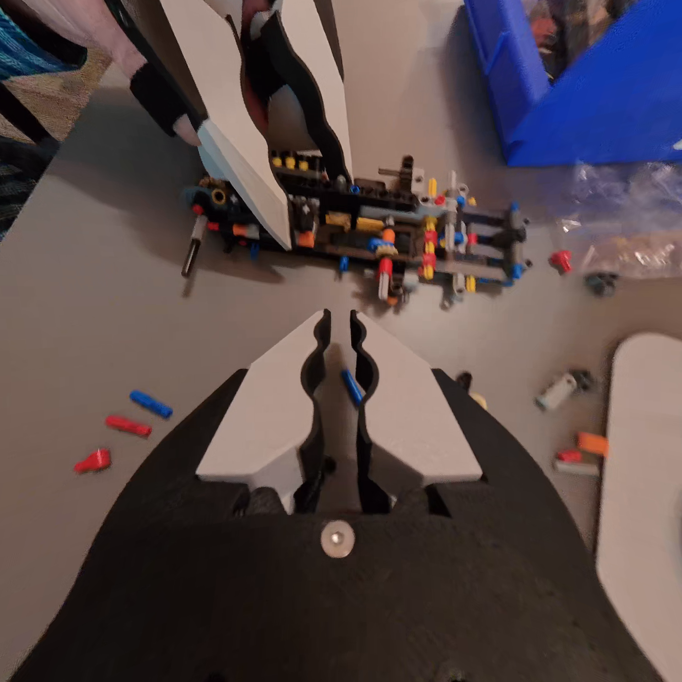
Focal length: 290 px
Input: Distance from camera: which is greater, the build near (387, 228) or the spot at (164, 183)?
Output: the spot at (164, 183)
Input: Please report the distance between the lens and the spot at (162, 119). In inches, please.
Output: 5.6 inches
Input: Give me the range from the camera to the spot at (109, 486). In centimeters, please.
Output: 14.9 centimeters
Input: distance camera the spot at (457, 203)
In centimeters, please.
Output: 16.5 centimeters
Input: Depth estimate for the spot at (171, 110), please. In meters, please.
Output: 0.136 meters
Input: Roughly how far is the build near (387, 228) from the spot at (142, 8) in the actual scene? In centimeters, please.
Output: 12.9 centimeters
